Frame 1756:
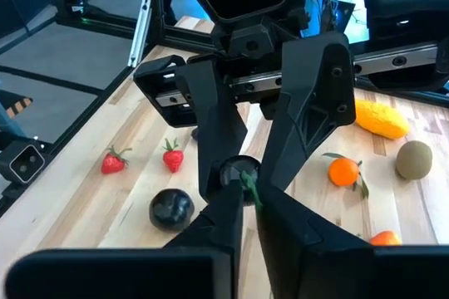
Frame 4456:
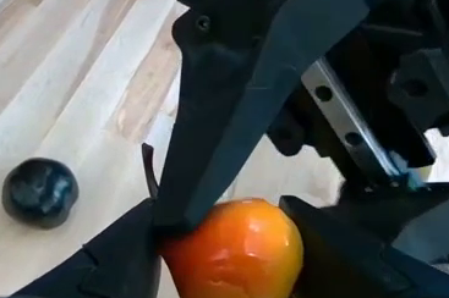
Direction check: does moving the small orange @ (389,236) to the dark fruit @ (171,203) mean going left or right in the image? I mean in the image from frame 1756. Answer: Left.
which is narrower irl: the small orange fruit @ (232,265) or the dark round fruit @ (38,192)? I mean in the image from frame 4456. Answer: The small orange fruit.
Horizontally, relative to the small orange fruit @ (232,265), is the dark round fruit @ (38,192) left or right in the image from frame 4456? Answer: Left.
